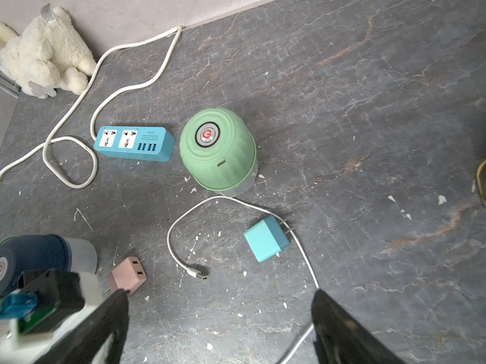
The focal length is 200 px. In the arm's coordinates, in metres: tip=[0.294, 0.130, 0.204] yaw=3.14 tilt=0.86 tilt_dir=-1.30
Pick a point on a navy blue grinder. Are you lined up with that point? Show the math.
Navy blue grinder: at (30, 261)
Going straight down, the gripper lands at: (267, 275)
Offset right in the image ≈ -0.305 m
Offset up in the image ≈ 0.014 m
Image right, in the arm's axes = (cos(yaw), sin(yaw)) = (cos(3.14), sin(3.14)) = (-1.000, 0.002)
Image up, in the arm's axes = (-sin(yaw), cos(yaw)) = (-0.002, -1.000)
Move = offset right · image right + offset up · image up = -0.305 · (-1.000, 0.002) + 0.014 · (-0.002, -1.000) = (0.305, -0.015) m
Target = tip + move = (0.294, 0.130) + (0.305, -0.015) = (0.599, 0.115) m
Length of the move = √(0.305² + (-0.015)²) = 0.305 m
Lined up (within 0.02 m)? 0.305 ≥ 0.02, so no
